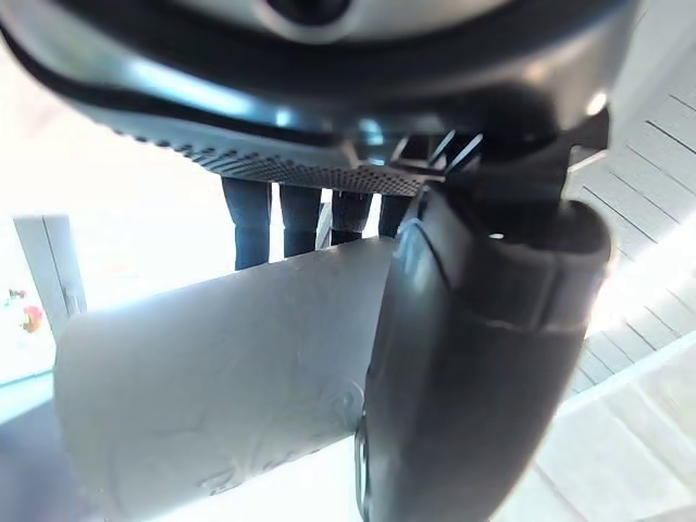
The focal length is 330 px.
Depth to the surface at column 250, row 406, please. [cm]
That's 8.1 cm.

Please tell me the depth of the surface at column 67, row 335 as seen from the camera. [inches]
Roughly 3.2 in.

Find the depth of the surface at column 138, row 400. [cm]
The camera is 7.8 cm from the surface at column 138, row 400.

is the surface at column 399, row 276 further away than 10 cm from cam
Nope.

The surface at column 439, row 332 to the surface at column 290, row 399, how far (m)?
Best guess: 0.048 m.

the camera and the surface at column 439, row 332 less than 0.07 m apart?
Yep.

